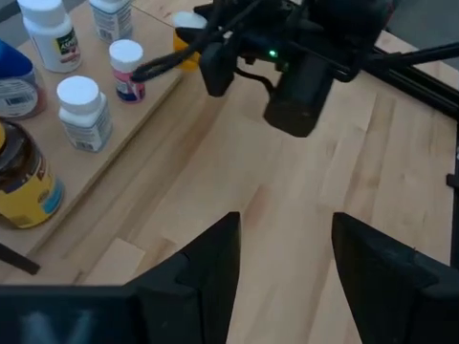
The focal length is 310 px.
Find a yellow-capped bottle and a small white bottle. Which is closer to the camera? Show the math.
Yellow-capped bottle: at (7, 184), depth ≈ 24.8 cm
Small white bottle: at (83, 110), depth ≈ 32.3 cm
Comparison: 24.8 < 32.3
Answer: yellow-capped bottle
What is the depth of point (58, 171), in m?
0.358
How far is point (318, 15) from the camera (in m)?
0.293
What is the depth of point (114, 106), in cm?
41.8
